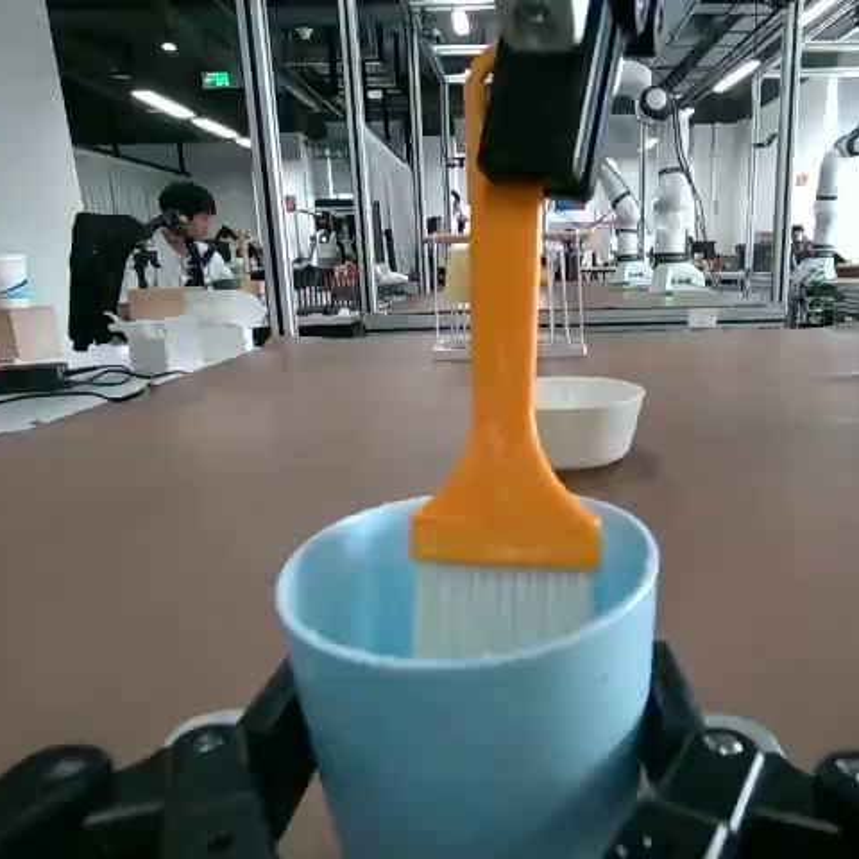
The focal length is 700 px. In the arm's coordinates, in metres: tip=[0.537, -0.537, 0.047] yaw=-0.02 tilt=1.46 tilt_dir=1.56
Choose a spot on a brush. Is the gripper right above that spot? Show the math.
Brush: at (500, 450)
Going straight down, the gripper lands at: (488, 664)
Offset right in the image ≈ 0.006 m
Offset up in the image ≈ -0.014 m (as if seen from straight overhead; perspective puts the point's pixel above the landing spot)
Image right, in the arm's axes = (cos(yaw), sin(yaw)) = (cos(-0.02), sin(-0.02)) = (1.000, -0.020)
Image up, in the arm's axes = (-sin(yaw), cos(yaw)) = (0.020, 1.000)
Move = offset right × image right + offset up × image up = 0.006 × (1.000, -0.020) + (-0.014) × (0.020, 1.000) = (0.006, -0.014) m
Target = tip + move = (0.537, -0.537) + (0.006, -0.014) = (0.543, -0.551) m
Length of the move = √(0.006² + (-0.014)²) = 0.015 m
Lined up (within 0.02 m)? 0.015 < 0.02, so yes
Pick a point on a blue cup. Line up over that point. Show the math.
Blue cup: at (467, 709)
Going straight down, the gripper lands at: (488, 664)
Offset right in the image ≈ 0.002 m
Offset up in the image ≈ -0.050 m
Image right, in the arm's axes = (cos(yaw), sin(yaw)) = (cos(-0.02), sin(-0.02)) = (1.000, -0.020)
Image up, in the arm's axes = (-sin(yaw), cos(yaw)) = (0.020, 1.000)
Move = offset right × image right + offset up × image up = 0.002 × (1.000, -0.020) + (-0.050) × (0.020, 1.000) = (0.001, -0.050) m
Target = tip + move = (0.537, -0.537) + (0.001, -0.050) = (0.538, -0.587) m
Length of the move = √(0.001² + (-0.050)²) = 0.050 m
Lined up before the move (within 0.02 m)? 0.050 ≥ 0.02, so no
